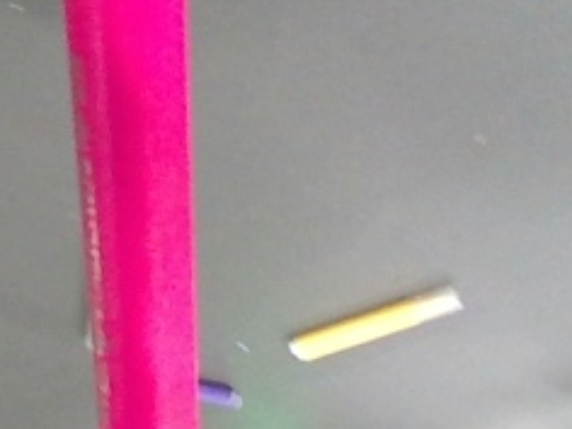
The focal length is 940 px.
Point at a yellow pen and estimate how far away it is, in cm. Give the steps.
Pixel: (374, 325)
Endpoints: (292, 352), (457, 295)
Size in pixels = sqrt((457 - 292)^2 + (352 - 295)^2) = 175 px
Physical size ≈ 13.1 cm
Depth = focal length * physical size / size in pixels = 940 * 13.1 / 175 = 70.4 cm
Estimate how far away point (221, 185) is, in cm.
49.4
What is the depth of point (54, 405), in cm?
72.8
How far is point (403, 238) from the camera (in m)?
0.592
